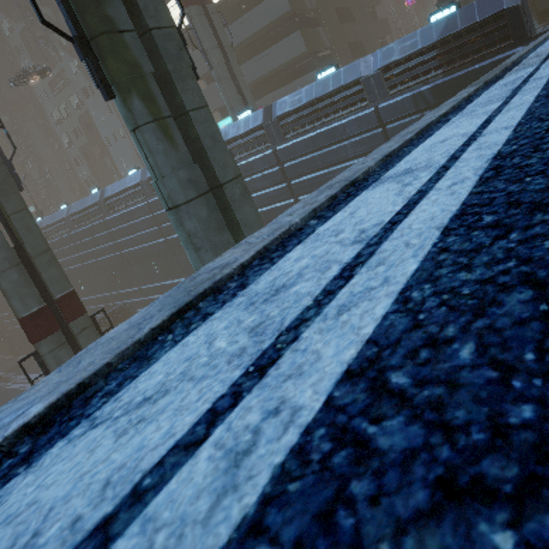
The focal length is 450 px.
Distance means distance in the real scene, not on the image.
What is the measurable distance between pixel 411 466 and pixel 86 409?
94cm

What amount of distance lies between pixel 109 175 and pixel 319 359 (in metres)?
63.2

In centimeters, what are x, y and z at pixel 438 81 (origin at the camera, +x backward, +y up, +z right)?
(-1678, 762, 643)

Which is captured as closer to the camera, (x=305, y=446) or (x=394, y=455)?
(x=394, y=455)

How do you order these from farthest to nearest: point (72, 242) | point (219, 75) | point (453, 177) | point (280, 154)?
1. point (72, 242)
2. point (219, 75)
3. point (280, 154)
4. point (453, 177)

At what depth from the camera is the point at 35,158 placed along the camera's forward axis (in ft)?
196

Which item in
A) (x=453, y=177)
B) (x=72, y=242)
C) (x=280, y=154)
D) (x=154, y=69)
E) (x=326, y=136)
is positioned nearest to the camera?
(x=453, y=177)

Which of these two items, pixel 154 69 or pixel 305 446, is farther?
pixel 154 69

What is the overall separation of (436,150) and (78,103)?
59.8 metres

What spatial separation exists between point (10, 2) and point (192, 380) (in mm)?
67346

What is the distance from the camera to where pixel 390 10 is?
170 ft

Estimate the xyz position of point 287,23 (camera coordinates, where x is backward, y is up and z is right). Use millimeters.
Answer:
(-32202, 19061, 968)

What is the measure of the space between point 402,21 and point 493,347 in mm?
66980

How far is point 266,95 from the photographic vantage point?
1428 inches

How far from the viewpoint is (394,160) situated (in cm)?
283

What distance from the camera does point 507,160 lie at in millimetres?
1610

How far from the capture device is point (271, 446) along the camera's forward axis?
2.35 feet

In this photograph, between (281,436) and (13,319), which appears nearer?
(281,436)

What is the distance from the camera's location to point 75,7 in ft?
27.0

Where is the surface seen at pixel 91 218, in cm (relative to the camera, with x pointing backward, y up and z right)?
(-3698, 480, -1491)

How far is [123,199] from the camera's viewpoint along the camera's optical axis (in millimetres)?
32898

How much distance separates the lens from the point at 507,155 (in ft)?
5.46

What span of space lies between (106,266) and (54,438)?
39.0 m
